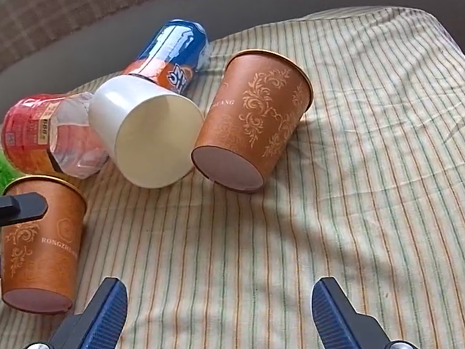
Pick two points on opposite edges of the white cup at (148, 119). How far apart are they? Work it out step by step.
Actual span ≈ 6.5 cm
Endpoints: (123, 173), (163, 88)
Span in the image = √((163 - 123)² + (173 - 88)²) = 94 px
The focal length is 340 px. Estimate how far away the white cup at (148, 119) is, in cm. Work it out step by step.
Distance from the camera = focal length × actual span / span in the image = 340 × 6.5 / 94 = 23.5 cm
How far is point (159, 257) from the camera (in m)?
0.227
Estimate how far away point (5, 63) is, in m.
0.522
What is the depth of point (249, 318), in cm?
18.1
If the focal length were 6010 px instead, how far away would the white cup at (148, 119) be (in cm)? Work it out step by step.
Distance from the camera = focal length × actual span / span in the image = 6010 × 6.5 / 94 = 415.6 cm
